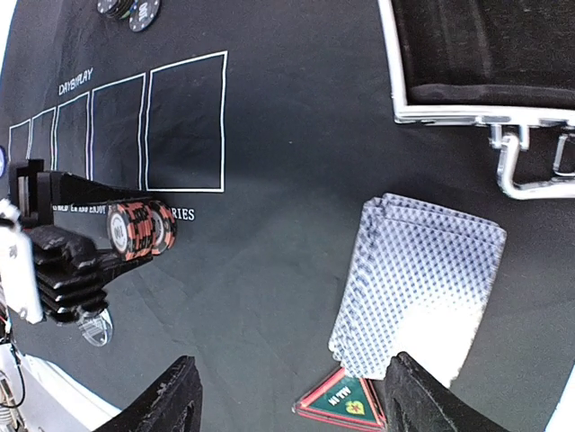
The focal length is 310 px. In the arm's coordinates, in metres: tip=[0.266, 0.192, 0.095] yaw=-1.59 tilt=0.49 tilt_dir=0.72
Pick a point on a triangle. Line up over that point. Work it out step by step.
Triangle: at (344, 400)
Spot straight below the gripper: (341, 290)
Gap right in the picture ≈ 0.006 m
Gap up in the picture ≈ -0.079 m
Picture right, in the arm's axes = (cos(yaw), sin(yaw)) = (cos(-1.59), sin(-1.59)) = (-0.019, -1.000)
Picture up, in the arm's axes = (-sin(yaw), cos(yaw)) = (1.000, -0.019)
Move = gap right × picture right + gap up × picture up = 0.006 × (-0.019, -1.000) + (-0.079) × (1.000, -0.019) = (-0.079, -0.004) m
New position = tip + move = (0.266, 0.192) + (-0.079, -0.004) = (0.187, 0.188) m
Distance to move = √((-0.079)² + (-0.004)²) = 0.079 m
Lined up to begin with (within 0.02 m)? 0.079 ≥ 0.02, so no
